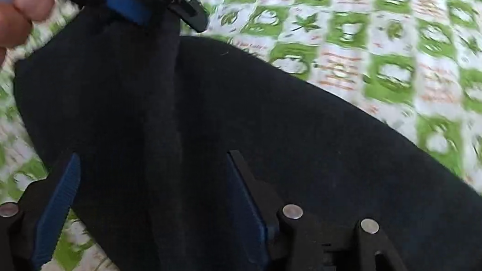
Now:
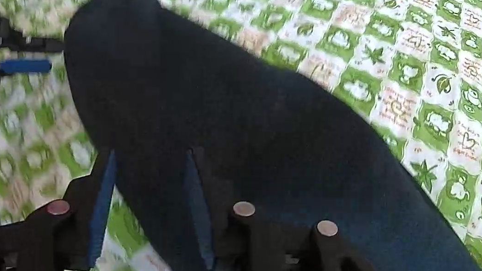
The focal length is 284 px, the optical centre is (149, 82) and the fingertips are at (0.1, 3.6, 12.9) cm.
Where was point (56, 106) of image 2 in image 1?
[7, 145]
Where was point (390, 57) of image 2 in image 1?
[326, 20]
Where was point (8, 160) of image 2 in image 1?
out of view
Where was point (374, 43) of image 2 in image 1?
[306, 11]
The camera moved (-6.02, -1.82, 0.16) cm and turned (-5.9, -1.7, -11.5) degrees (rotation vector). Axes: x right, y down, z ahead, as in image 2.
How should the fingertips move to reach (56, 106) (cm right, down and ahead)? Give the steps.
In image 1: (7, 145)
Lens distortion: too large to triangulate
Estimated depth ≈ 29.4 cm
Right of the camera ≈ -10.0 cm
Down from the camera ≈ 2.7 cm
From the fingertips = (right, down, depth) − fingertips = (-10.0, 2.7, 29.4) − (0.1, 3.6, 12.9) = (-10.1, -0.9, 16.5) cm
If I closed now, would that point be between the fingertips? no
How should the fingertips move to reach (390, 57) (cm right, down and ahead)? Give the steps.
In image 1: (326, 20)
Lens distortion: too large to triangulate
Estimated depth ≈ 19.4 cm
Right of the camera ≈ 22.7 cm
Down from the camera ≈ -2.3 cm
From the fingertips = (right, down, depth) − fingertips = (22.7, -2.3, 19.4) − (0.1, 3.6, 12.9) = (22.6, -5.9, 6.5) cm
If I closed now, would that point be between the fingertips? no
